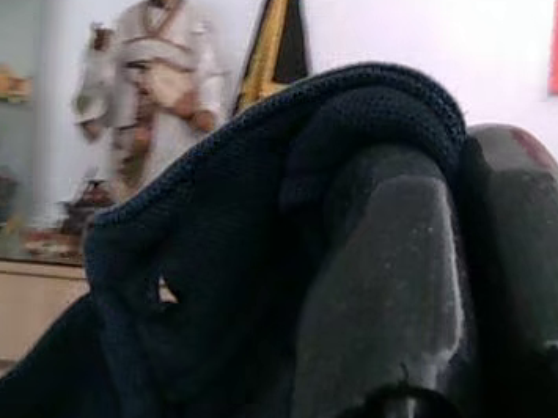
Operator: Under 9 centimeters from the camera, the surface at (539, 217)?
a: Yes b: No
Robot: a
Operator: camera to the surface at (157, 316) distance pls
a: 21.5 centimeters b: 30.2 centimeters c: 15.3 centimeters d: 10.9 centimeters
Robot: d
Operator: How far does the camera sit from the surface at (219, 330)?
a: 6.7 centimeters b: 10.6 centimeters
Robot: b
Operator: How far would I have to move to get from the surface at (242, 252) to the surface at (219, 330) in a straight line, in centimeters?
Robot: 1.5 centimeters
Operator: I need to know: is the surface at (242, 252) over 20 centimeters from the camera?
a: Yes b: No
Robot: b
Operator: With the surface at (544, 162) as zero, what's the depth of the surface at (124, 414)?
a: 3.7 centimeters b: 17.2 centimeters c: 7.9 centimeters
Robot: a
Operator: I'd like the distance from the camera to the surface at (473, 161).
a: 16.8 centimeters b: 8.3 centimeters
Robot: b
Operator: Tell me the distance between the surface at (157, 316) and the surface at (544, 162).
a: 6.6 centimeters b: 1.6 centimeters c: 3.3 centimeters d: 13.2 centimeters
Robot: a
